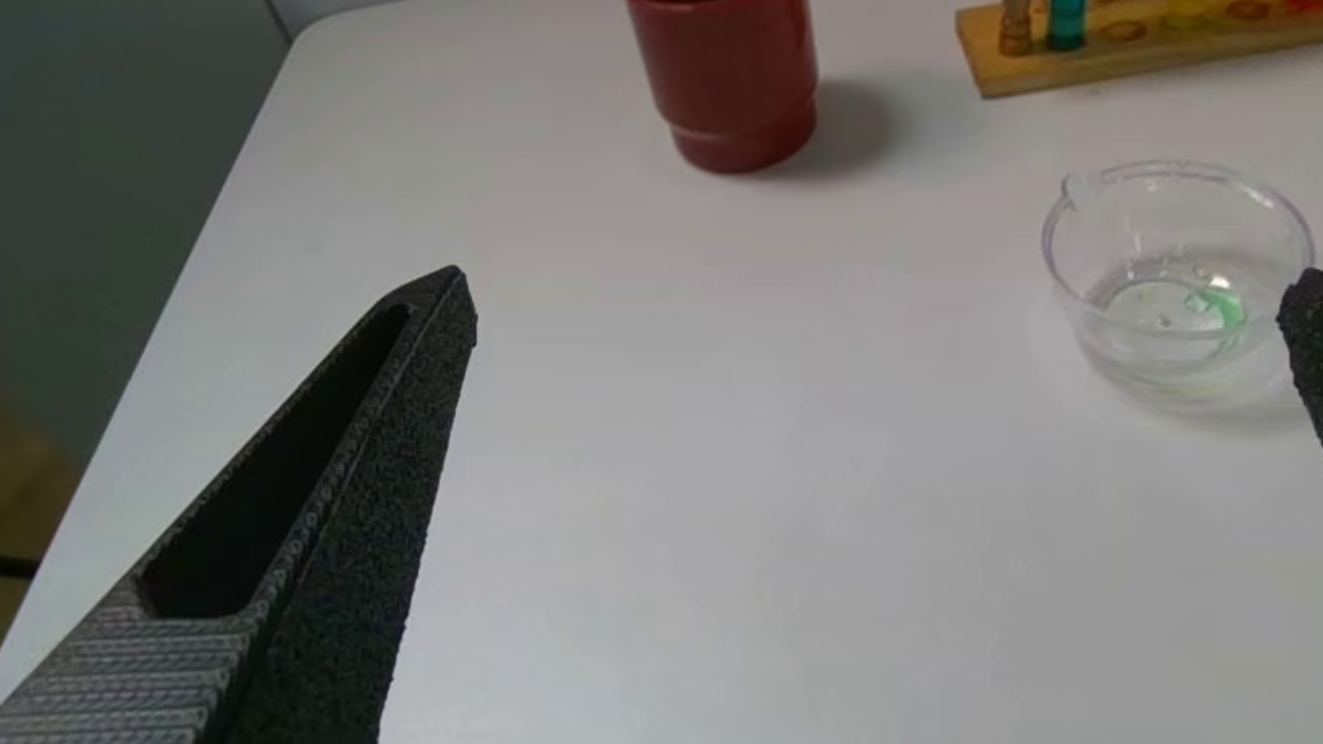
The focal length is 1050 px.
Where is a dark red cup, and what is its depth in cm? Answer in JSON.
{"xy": [719, 28], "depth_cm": 42.4}
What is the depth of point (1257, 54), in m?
0.493
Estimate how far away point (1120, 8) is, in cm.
51.2
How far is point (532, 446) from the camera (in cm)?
38.6
